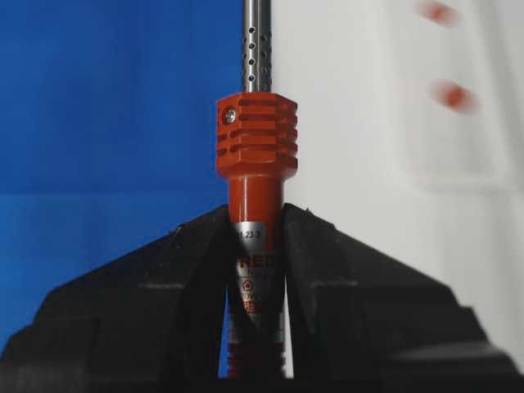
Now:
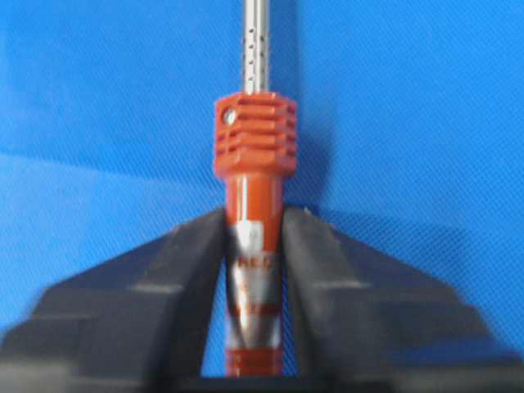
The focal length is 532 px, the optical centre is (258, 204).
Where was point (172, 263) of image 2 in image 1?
on the gripper
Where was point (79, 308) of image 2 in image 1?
on the gripper
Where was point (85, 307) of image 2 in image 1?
on the gripper
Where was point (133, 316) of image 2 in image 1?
on the gripper
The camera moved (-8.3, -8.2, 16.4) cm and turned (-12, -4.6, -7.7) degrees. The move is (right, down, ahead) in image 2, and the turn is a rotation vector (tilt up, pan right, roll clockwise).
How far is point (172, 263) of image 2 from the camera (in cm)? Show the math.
Same point in image 1: it moves with the camera, so can't triangulate
Depth by eye ≈ 9.8 cm
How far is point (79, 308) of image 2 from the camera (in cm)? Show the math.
Same point in image 1: it moves with the camera, so can't triangulate
Depth by eye ≈ 7.8 cm
